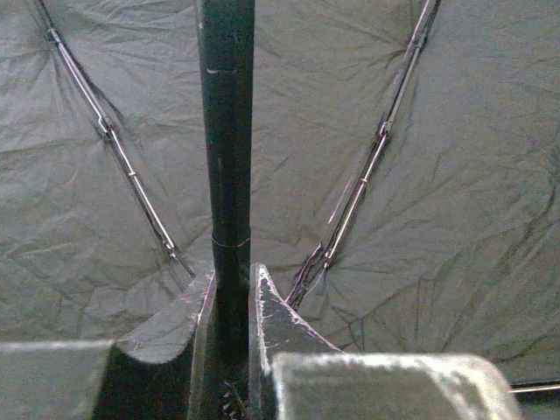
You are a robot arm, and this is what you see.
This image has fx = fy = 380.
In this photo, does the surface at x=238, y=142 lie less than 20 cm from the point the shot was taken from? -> Yes.
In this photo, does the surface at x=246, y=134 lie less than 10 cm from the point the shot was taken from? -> Yes.
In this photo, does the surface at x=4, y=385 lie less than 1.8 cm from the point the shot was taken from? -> No.
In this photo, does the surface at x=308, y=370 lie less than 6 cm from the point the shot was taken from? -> Yes.
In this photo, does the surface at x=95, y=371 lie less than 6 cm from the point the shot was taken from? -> Yes.
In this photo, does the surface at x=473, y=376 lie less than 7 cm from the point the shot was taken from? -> Yes.
